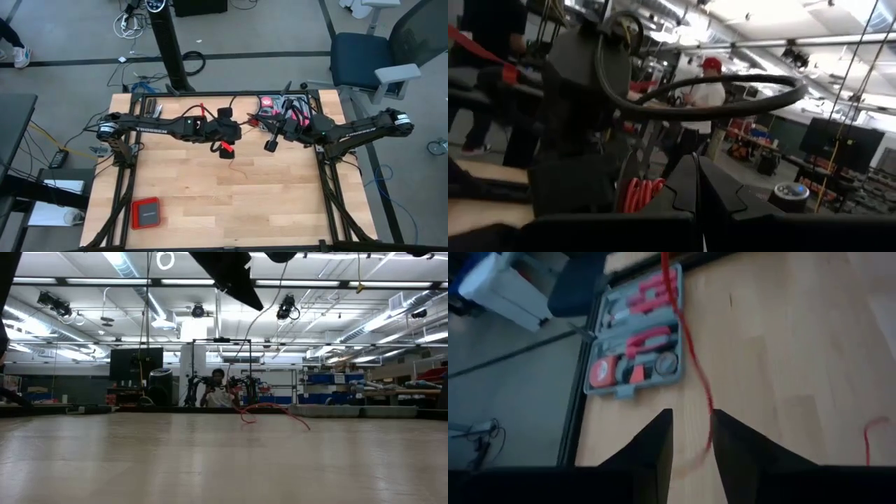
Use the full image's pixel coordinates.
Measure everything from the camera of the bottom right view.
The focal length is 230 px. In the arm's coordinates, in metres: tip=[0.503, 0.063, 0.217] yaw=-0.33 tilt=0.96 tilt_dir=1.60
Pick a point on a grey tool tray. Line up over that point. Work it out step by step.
Grey tool tray: at (633, 343)
Spot straight below the gripper: (759, 474)
Gap right in the picture ≈ -0.177 m
Gap up in the picture ≈ 0.234 m
Picture right, in the arm's axes = (cos(yaw), sin(yaw)) = (cos(-0.33), sin(-0.33)) = (0.946, -0.324)
Picture up, in the arm's axes = (-sin(yaw), cos(yaw)) = (0.324, 0.946)
Move = gap right × picture right + gap up × picture up = -0.177 × (0.946, -0.324) + 0.234 × (0.324, 0.946) = (-0.092, 0.279) m
New position = tip + move = (0.503, 0.063) + (-0.092, 0.279) = (0.411, 0.342) m
Distance to move = √((-0.092)² + 0.279²) = 0.294 m
Already lined up (within 0.02 m)? 0.294 ≥ 0.02, so no
